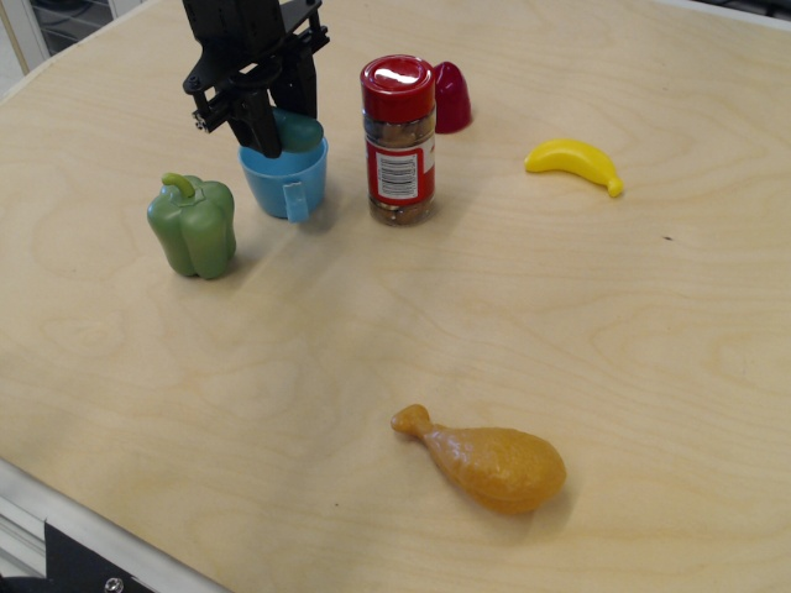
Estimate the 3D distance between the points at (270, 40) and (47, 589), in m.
0.28
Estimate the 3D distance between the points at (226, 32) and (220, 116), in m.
0.04
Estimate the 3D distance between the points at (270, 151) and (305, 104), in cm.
3.6
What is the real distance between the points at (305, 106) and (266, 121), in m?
0.04
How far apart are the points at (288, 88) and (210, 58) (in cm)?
5.8
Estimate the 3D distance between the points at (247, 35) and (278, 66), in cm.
3.9
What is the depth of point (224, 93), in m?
0.41
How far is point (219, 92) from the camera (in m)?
0.41
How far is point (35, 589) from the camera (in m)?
0.25
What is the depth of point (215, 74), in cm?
38.9
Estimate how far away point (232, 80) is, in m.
0.40
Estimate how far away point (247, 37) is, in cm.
38.7
